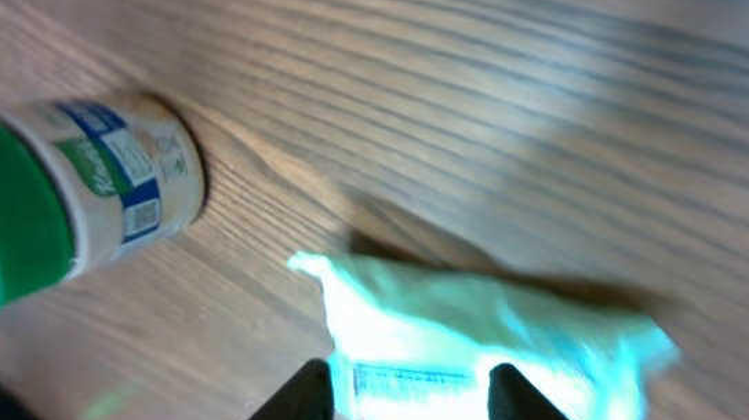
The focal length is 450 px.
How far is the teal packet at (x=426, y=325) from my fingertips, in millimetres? 60 millimetres
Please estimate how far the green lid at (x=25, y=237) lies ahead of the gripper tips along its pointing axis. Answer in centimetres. 5.1 centimetres
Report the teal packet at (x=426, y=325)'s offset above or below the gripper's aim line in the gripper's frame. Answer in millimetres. down: 27 millimetres
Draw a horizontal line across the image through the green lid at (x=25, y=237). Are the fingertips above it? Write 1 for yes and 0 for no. 0
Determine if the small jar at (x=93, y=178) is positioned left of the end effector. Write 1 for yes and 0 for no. 1
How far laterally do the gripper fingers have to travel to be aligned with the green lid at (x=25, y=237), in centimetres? left: 12.2 centimetres
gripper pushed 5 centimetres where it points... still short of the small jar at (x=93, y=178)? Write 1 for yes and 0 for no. 1
